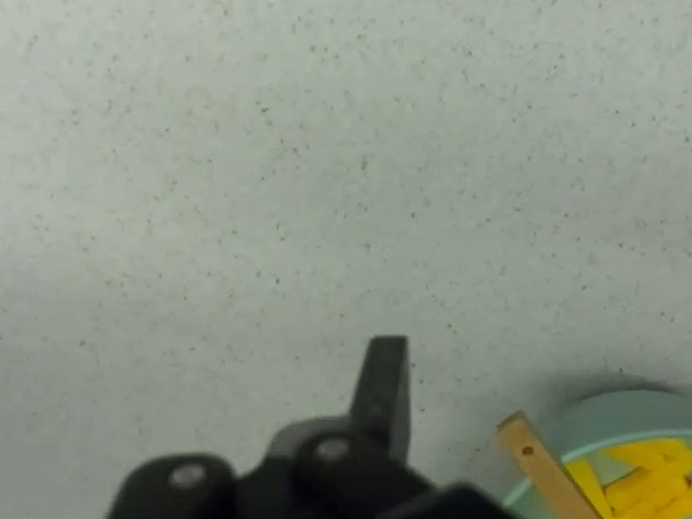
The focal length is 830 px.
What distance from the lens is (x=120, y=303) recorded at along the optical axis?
0.433m

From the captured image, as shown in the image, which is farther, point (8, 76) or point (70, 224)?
point (70, 224)

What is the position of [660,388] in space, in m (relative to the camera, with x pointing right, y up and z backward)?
(0.169, -0.069, -0.427)

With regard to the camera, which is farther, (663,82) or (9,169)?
(9,169)

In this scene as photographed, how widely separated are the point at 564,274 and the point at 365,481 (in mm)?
313

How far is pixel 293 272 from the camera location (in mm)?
416

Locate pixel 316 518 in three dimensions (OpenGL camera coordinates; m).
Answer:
(-0.004, -0.034, -0.112)

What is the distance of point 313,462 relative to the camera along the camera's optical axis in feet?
0.374

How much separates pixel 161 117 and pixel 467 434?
0.744ft

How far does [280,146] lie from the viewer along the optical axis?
1.275 ft

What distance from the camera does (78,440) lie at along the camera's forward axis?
474mm

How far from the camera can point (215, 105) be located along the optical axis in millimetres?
383

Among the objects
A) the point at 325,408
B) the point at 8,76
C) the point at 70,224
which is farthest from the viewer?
the point at 325,408

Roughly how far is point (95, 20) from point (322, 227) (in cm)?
13.1

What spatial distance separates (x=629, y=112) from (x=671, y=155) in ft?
0.099

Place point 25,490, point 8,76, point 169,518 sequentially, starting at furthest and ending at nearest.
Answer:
point 25,490 > point 8,76 > point 169,518

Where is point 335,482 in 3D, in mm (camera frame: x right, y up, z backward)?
(-1, -29, -110)

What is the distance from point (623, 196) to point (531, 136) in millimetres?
54

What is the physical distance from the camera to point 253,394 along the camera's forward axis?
451mm

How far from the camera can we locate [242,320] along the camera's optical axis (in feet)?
1.416

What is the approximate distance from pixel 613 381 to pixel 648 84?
16.1 centimetres

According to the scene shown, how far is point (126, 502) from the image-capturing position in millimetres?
109

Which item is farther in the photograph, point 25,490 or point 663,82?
point 25,490
